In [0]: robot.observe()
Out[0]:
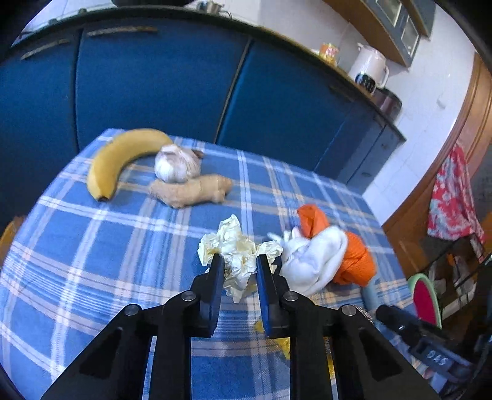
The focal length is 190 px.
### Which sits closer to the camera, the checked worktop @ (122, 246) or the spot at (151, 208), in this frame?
the checked worktop @ (122, 246)

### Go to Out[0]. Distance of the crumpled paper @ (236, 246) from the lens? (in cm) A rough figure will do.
12 centimeters

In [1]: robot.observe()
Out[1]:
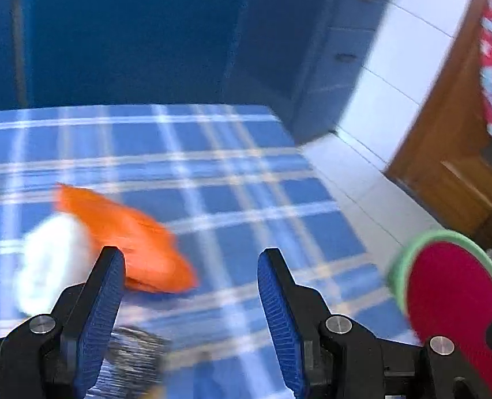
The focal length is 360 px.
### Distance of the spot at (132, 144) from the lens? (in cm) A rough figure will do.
33 centimeters

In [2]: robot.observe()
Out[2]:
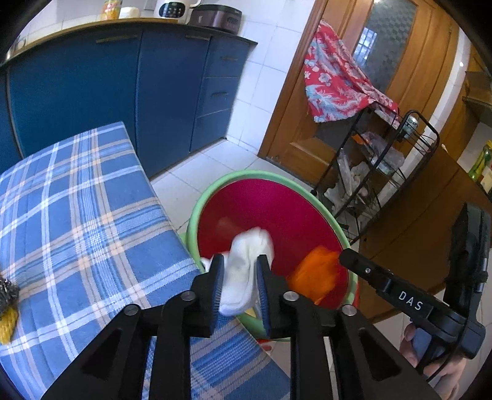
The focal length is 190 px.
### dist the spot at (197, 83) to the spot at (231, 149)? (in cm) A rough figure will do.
60 centimeters

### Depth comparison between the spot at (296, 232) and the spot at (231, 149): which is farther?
the spot at (231, 149)

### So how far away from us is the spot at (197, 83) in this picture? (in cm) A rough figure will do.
77 centimeters

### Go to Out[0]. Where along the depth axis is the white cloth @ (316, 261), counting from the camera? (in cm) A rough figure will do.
12 centimeters

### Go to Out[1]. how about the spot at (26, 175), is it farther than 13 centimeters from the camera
yes

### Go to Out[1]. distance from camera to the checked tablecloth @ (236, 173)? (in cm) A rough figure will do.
35 centimeters

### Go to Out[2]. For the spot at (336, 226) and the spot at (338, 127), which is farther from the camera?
the spot at (338, 127)

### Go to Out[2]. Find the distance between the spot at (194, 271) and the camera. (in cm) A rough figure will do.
16 centimeters

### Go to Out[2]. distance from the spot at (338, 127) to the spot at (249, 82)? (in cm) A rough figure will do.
63 centimeters

